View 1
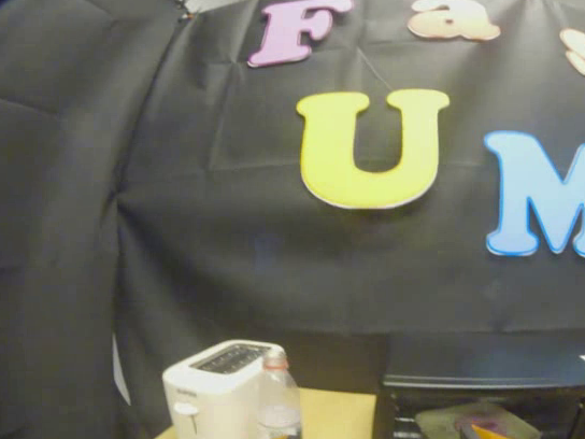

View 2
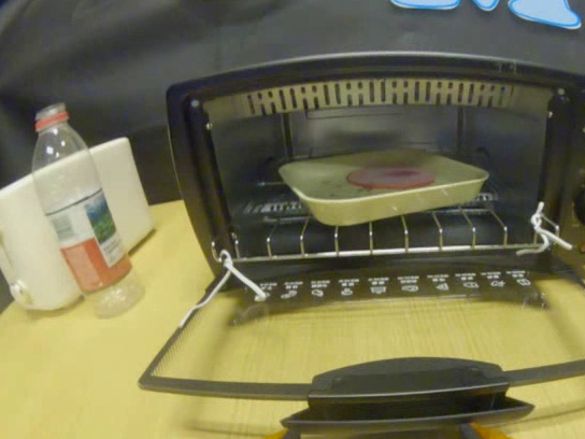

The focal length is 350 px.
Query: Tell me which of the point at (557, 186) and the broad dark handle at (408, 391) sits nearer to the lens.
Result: The broad dark handle at (408, 391)
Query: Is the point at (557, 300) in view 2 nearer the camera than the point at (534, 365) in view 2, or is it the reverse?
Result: The point at (534, 365) in view 2
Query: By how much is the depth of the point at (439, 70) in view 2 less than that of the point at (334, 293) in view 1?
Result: 0.532 m
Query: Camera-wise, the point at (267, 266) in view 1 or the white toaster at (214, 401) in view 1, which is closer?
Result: The white toaster at (214, 401) in view 1
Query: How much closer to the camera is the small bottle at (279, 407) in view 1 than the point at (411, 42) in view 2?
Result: 0.114 m
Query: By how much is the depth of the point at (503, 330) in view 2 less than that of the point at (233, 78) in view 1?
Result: 0.719 m
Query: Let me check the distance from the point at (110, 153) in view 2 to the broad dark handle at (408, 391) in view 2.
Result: About 0.438 m
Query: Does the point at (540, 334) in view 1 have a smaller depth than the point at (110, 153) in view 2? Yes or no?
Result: No
